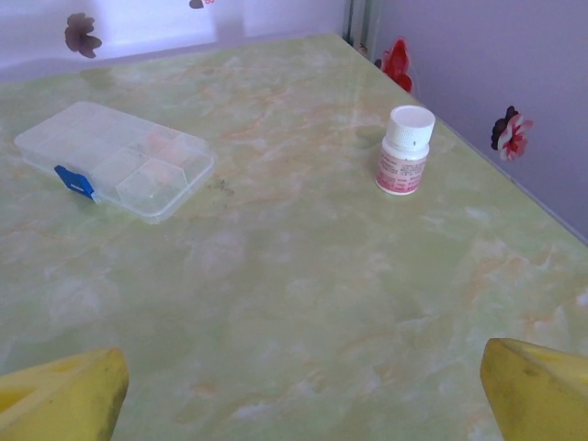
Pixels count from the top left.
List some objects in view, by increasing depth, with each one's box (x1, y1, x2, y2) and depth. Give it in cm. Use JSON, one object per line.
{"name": "white pill bottle", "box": [376, 106, 435, 195], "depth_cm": 21.0}
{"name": "clear plastic organizer box", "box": [15, 102, 215, 223], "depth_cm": 22.4}

